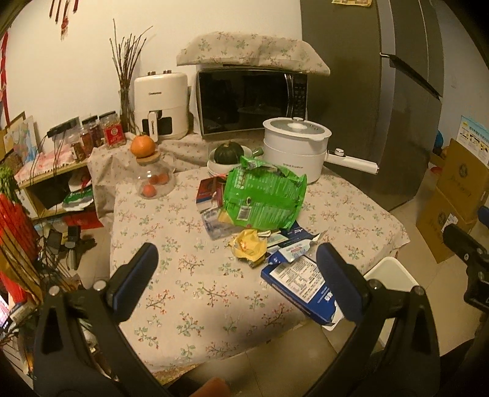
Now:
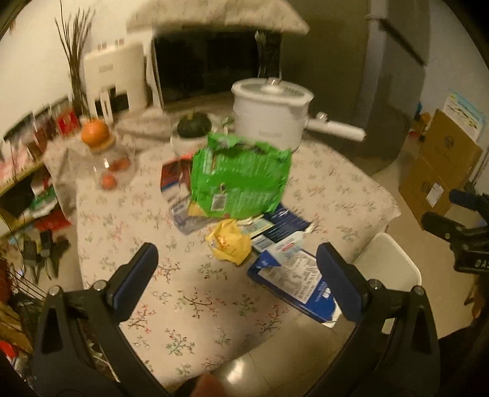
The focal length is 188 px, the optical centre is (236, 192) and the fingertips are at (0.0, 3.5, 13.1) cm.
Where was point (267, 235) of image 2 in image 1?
[281, 246]
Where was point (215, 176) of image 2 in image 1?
[244, 190]
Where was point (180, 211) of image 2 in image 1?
[211, 218]
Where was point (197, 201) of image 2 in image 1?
[227, 209]
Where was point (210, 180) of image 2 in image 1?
[239, 194]
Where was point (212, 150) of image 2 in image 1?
[243, 169]
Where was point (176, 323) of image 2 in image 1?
[191, 308]
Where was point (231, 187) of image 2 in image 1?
[255, 202]
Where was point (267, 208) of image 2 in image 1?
[284, 224]
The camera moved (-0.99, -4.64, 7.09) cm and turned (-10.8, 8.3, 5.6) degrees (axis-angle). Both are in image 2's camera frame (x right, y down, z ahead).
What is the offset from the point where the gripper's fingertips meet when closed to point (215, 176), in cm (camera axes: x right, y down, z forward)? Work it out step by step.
In image 1: (244, 190)
Lens distortion: small
With the camera's turn undone = (244, 190) rotated by (10.8, -8.3, -5.6) degrees = (215, 155)
Disparity in y = 155 − 176 = -21 px
Pixels from centre = 155 − 192 = -37 px
Depth = (focal length × move down − pixels from centre × move ahead) / disparity = (188 × (-4.64) − (-37) × 7.09) / (-21) = (-872.32 − (-262.33)) / (-21) = -609.99 / (-21) = 29.0 cm
Right of the camera = (x − centre x) × depth / focal length = (215 − 236) × 29.0 / 188 = -3.2 cm
Down from the camera = (y − centre y) × depth / focal length = (176 − 192) × 29.0 / 188 = -2.5 cm
From the fingertips = (right, down, depth) − fingertips = (-3.2, -2.5, 29.0) − (0.0, 3.5, 13.1) = (-3.2, -6.0, 15.9) cm
Is that point where the fingertips would close? no
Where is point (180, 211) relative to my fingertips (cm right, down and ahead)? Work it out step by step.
In image 1: (211, 218)
Lens distortion: small
With the camera's turn undone = (211, 218) rotated by (10.8, -8.3, -5.6) degrees = (184, 186)
Disparity in y = 186 − 211 = -25 px
Pixels from centre = 186 − 192 = -6 px
Depth = (focal length × move down − pixels from centre × move ahead) / disparity = (188 × (-4.64) − (-6) × 7.09) / (-25) = (-872.32 − (-42.54)) / (-25) = -829.78 / (-25) = 33.2 cm
Right of the camera ≈ -10.2 cm
Down from the camera ≈ 3.5 cm
From the fingertips = (right, down, depth) − fingertips = (-10.2, 3.5, 33.2) − (0.0, 3.5, 13.1) = (-10.2, 0.0, 20.1) cm
Is that point where the fingertips would close? no
